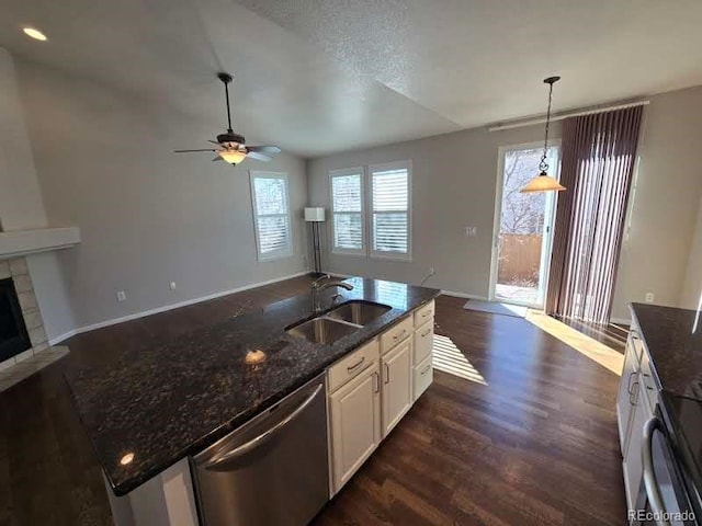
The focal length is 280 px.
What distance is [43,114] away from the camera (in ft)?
10.8

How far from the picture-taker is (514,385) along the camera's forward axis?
2.43 meters

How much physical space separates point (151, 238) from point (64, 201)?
3.34 ft

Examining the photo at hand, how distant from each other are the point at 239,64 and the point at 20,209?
2919mm

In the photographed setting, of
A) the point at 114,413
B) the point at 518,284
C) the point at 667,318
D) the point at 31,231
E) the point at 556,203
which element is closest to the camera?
the point at 114,413

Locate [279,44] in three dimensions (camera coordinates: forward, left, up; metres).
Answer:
(2.48, 0.63, 1.92)

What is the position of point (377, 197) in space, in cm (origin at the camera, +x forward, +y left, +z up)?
(554, -53, 128)

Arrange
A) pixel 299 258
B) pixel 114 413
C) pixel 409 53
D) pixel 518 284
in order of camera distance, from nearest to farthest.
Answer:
1. pixel 114 413
2. pixel 409 53
3. pixel 518 284
4. pixel 299 258

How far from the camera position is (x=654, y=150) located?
314 centimetres

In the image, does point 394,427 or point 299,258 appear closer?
point 394,427

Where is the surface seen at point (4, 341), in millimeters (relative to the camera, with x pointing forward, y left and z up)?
(3027, 3709, -840)

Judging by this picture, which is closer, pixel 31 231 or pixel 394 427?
pixel 394 427

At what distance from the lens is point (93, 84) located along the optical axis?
3.61 meters

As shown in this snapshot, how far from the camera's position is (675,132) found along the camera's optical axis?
3.04 meters

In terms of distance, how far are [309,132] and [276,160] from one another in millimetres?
1374

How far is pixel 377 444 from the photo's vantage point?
1.72m

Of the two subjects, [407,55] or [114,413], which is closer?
[114,413]

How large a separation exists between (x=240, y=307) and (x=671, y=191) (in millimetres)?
5706

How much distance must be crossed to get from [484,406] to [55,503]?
9.03ft

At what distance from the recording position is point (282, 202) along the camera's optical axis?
6.11 m

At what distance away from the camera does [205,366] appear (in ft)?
4.05

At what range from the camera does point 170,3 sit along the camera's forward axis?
2.14 m

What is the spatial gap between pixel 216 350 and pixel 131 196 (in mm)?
3860
